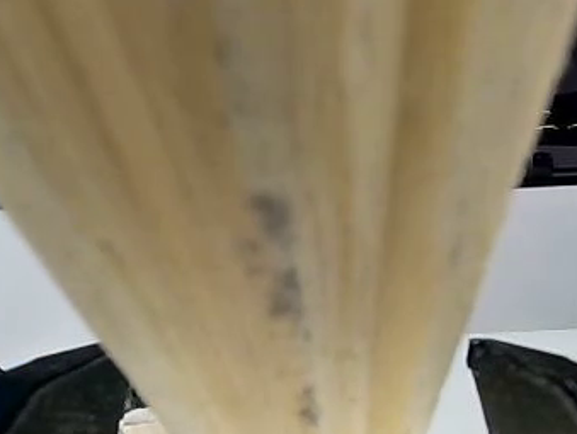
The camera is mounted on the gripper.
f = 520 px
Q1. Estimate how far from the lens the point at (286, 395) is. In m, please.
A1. 0.069 metres

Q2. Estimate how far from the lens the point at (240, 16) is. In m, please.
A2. 0.046 metres

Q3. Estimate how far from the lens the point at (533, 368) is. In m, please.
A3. 0.075 metres

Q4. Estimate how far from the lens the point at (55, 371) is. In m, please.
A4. 0.074 metres

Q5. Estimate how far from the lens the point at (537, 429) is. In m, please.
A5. 0.070 metres

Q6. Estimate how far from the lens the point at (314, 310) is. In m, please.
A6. 0.063 metres

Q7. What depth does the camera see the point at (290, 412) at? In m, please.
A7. 0.071 metres

